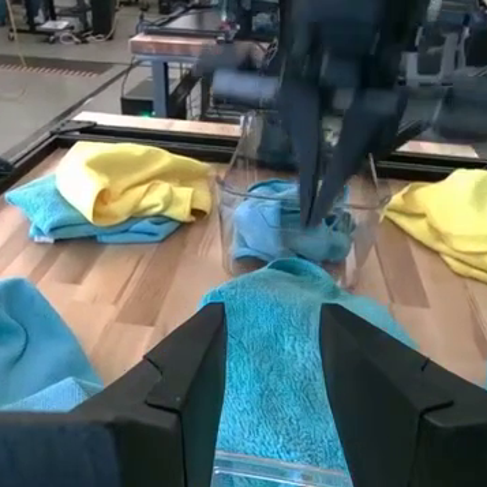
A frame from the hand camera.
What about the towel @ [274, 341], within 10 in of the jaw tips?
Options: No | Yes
Yes
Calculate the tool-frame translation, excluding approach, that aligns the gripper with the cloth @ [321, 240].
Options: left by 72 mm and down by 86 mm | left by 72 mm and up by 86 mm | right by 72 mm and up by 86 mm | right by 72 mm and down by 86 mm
right by 72 mm and down by 86 mm
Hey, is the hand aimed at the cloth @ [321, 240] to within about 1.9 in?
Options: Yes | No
No
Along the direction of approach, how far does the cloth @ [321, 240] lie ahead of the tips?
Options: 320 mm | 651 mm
320 mm
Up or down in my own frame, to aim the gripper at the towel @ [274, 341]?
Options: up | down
down
